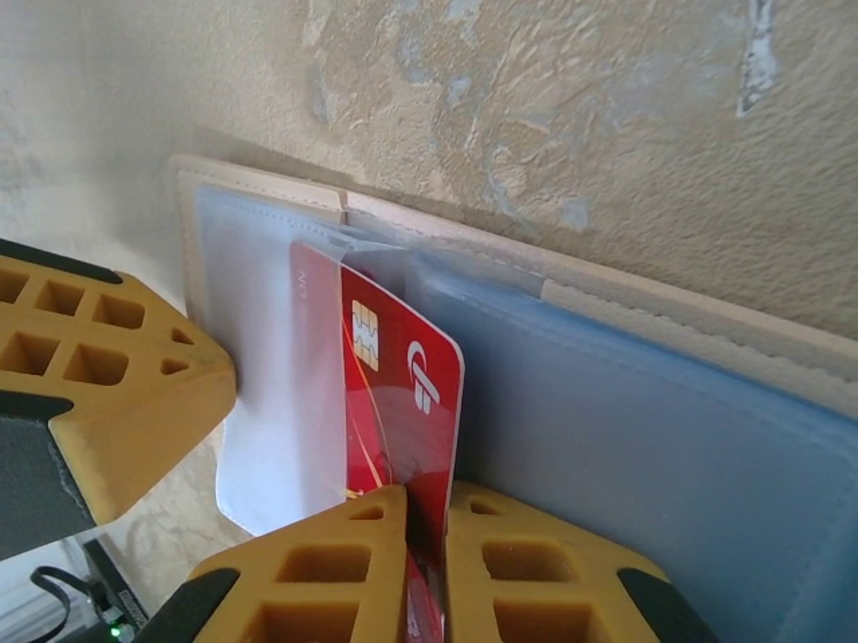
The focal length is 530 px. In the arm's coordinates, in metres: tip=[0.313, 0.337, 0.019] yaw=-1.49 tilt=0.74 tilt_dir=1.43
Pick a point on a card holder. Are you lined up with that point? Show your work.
Card holder: at (644, 456)
Going straight down, the gripper lands at: (438, 501)
Offset right in the picture: about 0.033 m
Offset up in the picture: about 0.023 m
Picture right, in the arm's axes = (cos(yaw), sin(yaw)) = (cos(-1.49), sin(-1.49)) = (0.081, -0.997)
Picture up, in the arm's axes = (-sin(yaw), cos(yaw)) = (0.997, 0.081)
Move = offset right * picture right + offset up * picture up = 0.033 * (0.081, -0.997) + 0.023 * (0.997, 0.081) = (0.026, -0.031) m
Goal = tip + move = (0.313, 0.337) + (0.026, -0.031) = (0.339, 0.306) m
Length of the move = sqrt(0.026^2 + (-0.031)^2) = 0.040 m
Lined up (within 0.02 m)? 0.040 >= 0.02, so no
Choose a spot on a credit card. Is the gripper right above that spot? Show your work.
Credit card: at (402, 389)
Going straight down, the gripper lands at: (438, 501)
Offset right in the picture: about -0.001 m
Offset up in the picture: about 0.025 m
Picture right, in the arm's axes = (cos(yaw), sin(yaw)) = (cos(-1.49), sin(-1.49)) = (0.081, -0.997)
Picture up, in the arm's axes = (-sin(yaw), cos(yaw)) = (0.997, 0.081)
Move = offset right * picture right + offset up * picture up = -0.001 * (0.081, -0.997) + 0.025 * (0.997, 0.081) = (0.025, 0.003) m
Goal = tip + move = (0.313, 0.337) + (0.025, 0.003) = (0.338, 0.340) m
Length of the move = sqrt(0.025^2 + 0.003^2) = 0.025 m
Lined up (within 0.02 m)? 0.025 >= 0.02, so no
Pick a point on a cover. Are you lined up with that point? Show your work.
Cover: at (697, 328)
Going straight down, the gripper lands at: (438, 501)
Offset right in the picture: about 0.036 m
Offset up in the picture: about 0.041 m
Picture right, in the arm's axes = (cos(yaw), sin(yaw)) = (cos(-1.49), sin(-1.49)) = (0.081, -0.997)
Picture up, in the arm's axes = (-sin(yaw), cos(yaw)) = (0.997, 0.081)
Move = offset right * picture right + offset up * picture up = 0.036 * (0.081, -0.997) + 0.041 * (0.997, 0.081) = (0.044, -0.033) m
Goal = tip + move = (0.313, 0.337) + (0.044, -0.033) = (0.357, 0.304) m
Length of the move = sqrt(0.044^2 + (-0.033)^2) = 0.055 m
Lined up (within 0.02 m)? 0.055 >= 0.02, so no
